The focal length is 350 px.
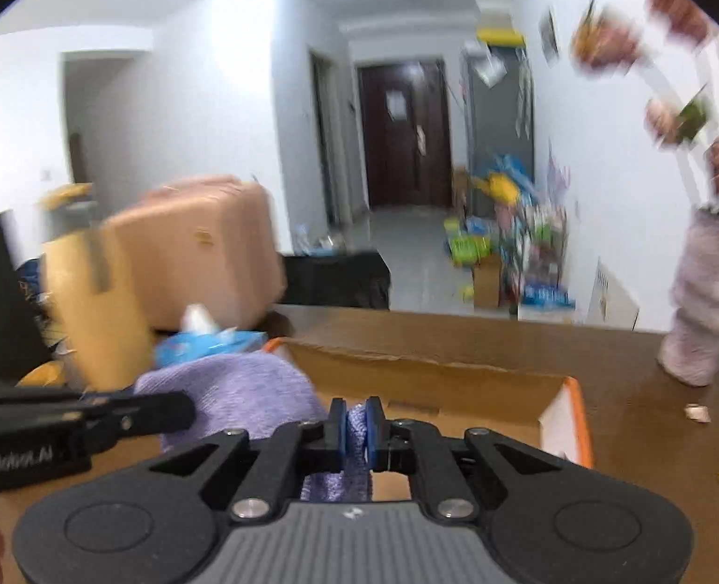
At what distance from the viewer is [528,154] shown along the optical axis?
2414mm

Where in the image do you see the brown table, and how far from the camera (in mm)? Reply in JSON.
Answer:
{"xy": [635, 408], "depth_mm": 309}

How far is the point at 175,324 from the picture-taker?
1.798ft

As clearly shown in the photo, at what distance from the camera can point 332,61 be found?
11.061ft

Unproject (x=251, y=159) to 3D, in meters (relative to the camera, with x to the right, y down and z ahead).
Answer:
(-0.864, -1.085, 2.593)

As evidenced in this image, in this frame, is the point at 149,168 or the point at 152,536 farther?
the point at 149,168

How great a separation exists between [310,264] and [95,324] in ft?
2.81

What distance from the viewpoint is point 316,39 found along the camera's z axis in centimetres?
292.0

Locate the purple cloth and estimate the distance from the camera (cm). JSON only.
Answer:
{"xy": [233, 389], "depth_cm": 16.6}

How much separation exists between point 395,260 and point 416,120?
230.0 centimetres

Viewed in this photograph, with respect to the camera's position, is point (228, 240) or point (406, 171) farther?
point (406, 171)

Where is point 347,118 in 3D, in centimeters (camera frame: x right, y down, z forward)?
(-14.3, -214.8, 391.7)

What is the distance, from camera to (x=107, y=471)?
288 millimetres

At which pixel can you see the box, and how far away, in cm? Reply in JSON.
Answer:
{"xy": [424, 375], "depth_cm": 34.7}

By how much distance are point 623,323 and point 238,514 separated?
1246mm

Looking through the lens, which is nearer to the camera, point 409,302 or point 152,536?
point 152,536

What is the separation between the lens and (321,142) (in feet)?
11.26

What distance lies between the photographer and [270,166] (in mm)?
2585

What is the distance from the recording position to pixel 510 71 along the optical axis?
2163mm

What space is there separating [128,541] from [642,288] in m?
1.20
